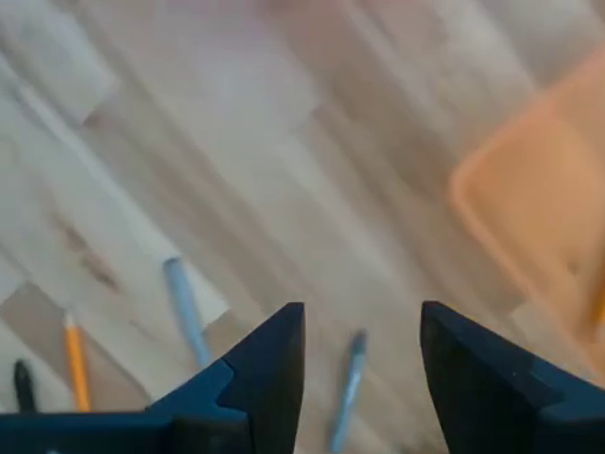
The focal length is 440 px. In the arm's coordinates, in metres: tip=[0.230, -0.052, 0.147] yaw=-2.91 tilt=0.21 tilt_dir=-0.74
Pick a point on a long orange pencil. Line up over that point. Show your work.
Long orange pencil: pixel (72, 331)
Spot straight below the gripper: (375, 226)
Offset right in the image: about -0.200 m
Offset up in the image: about -0.073 m
Image right, in the arm's axes = (cos(yaw), sin(yaw)) = (cos(-2.91), sin(-2.91)) = (-0.973, -0.230)
Image up, in the arm's axes = (-sin(yaw), cos(yaw)) = (0.230, -0.973)
Move = offset right * image right + offset up * image up = -0.200 * (-0.973, -0.230) + (-0.073) * (0.230, -0.973) = (0.178, 0.117) m
New position = tip + move = (0.230, -0.052) + (0.178, 0.117) = (0.408, 0.065) m
Length of the move = sqrt(0.178^2 + 0.117^2) = 0.213 m
Lined up before moving (within 0.02 m)? 0.213 >= 0.02, so no
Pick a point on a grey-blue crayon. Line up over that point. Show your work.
Grey-blue crayon: pixel (359, 346)
Spot straight below the gripper: (375, 226)
Offset right in the image: about -0.009 m
Offset up in the image: about -0.077 m
Image right, in the arm's axes = (cos(yaw), sin(yaw)) = (cos(-2.91), sin(-2.91)) = (-0.973, -0.230)
Image up, in the arm's axes = (-sin(yaw), cos(yaw)) = (0.230, -0.973)
Move = offset right * image right + offset up * image up = -0.009 * (-0.973, -0.230) + (-0.077) * (0.230, -0.973) = (-0.009, 0.077) m
New position = tip + move = (0.230, -0.052) + (-0.009, 0.077) = (0.221, 0.025) m
Length of the move = sqrt((-0.009)^2 + 0.077^2) = 0.078 m
Lined up before moving (within 0.02 m)? 0.078 >= 0.02, so no
